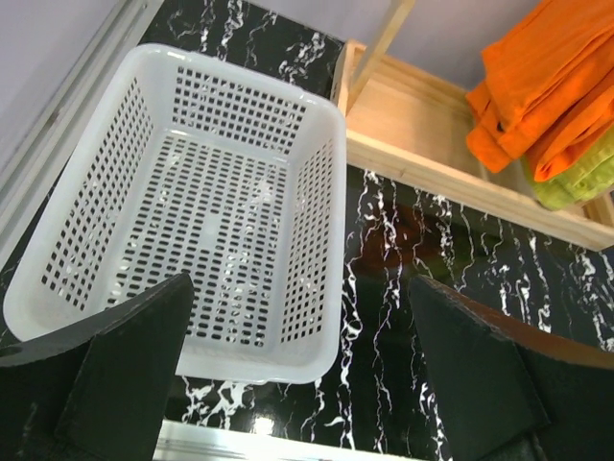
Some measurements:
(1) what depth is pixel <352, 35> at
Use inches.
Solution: 28.9 inches.
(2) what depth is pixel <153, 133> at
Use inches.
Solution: 18.9 inches.
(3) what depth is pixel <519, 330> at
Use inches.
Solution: 3.5 inches.
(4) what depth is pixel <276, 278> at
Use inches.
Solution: 18.0 inches.
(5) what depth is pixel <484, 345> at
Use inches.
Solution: 3.5 inches.
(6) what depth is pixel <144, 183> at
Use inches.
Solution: 17.9 inches.
